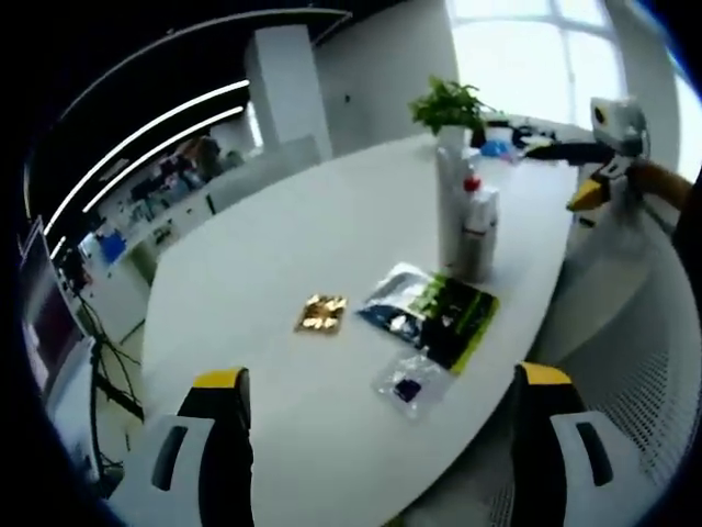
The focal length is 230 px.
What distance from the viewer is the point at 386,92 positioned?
87.10 inches

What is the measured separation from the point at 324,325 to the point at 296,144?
1904mm

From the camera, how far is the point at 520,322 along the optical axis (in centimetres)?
23.5

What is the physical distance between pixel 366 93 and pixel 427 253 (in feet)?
9.869

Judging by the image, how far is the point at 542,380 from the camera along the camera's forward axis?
0.074 meters

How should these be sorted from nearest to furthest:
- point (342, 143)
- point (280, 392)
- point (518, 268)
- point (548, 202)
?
point (280, 392) → point (518, 268) → point (548, 202) → point (342, 143)

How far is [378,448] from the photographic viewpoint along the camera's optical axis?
16.5 centimetres

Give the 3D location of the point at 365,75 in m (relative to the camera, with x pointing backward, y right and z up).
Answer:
(-2.189, -0.105, 2.475)

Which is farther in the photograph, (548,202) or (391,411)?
(548,202)

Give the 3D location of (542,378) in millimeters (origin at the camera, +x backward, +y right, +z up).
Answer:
(-75, 75, -48)

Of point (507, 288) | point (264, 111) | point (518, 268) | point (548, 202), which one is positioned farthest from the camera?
point (264, 111)

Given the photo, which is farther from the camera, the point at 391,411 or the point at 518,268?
the point at 518,268

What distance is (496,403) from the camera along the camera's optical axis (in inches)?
6.81

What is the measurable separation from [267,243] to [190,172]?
369.4cm

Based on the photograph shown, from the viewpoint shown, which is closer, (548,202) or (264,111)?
(548,202)

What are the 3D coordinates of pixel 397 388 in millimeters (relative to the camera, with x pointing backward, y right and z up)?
(-211, 24, -117)

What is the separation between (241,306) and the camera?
347mm

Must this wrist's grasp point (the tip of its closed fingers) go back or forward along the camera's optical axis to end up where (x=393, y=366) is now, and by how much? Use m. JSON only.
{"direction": "forward", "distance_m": 0.107}

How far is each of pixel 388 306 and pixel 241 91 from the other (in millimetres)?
5490

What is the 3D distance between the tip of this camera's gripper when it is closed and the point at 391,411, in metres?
0.110

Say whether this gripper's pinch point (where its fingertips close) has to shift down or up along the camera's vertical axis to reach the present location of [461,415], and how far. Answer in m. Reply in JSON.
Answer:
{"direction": "down", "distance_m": 0.084}

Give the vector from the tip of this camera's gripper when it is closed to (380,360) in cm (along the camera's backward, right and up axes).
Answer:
(-11.6, 0.9, -4.8)

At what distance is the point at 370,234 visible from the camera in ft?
1.469

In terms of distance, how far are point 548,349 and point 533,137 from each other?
47.73 inches

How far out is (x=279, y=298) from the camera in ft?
1.148

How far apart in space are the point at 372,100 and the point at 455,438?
10.561 ft

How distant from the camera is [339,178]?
2.667 ft
